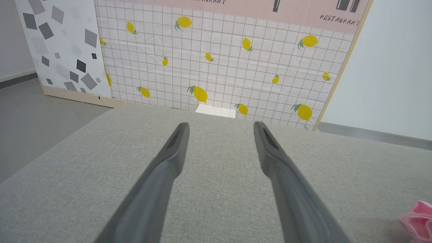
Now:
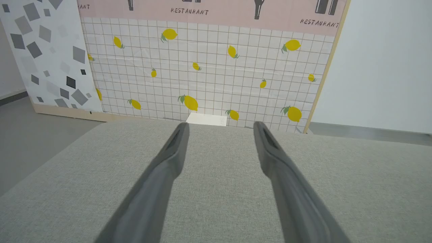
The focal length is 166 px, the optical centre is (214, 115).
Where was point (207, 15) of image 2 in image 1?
[223, 4]
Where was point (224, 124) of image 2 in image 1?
[232, 118]
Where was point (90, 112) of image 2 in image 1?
[99, 97]
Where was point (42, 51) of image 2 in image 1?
[53, 32]
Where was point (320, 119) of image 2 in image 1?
[330, 119]
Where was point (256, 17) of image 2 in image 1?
[275, 10]
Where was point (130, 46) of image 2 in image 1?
[143, 32]
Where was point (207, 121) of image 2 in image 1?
[215, 114]
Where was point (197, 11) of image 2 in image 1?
[214, 0]
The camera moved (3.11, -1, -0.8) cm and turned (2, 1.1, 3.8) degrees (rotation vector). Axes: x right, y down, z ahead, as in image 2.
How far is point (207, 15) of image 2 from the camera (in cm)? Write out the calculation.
Same point in image 1: (223, 4)
Lens distortion: small
With the camera's turn undone = (223, 4) rotated by (-2, -1.1, -3.8) degrees = (213, 12)
Shift in x = 213 - 207 = 6 px, too small to triangulate
Depth ≈ 75.2 cm
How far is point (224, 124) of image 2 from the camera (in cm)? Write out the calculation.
Same point in image 1: (232, 118)
Lens distortion: small
With the camera's turn undone = (232, 118) rotated by (-2, -1.1, -3.8) degrees = (229, 123)
Shift in x = 229 - 224 = 5 px, too small to triangulate
Depth ≈ 88.9 cm
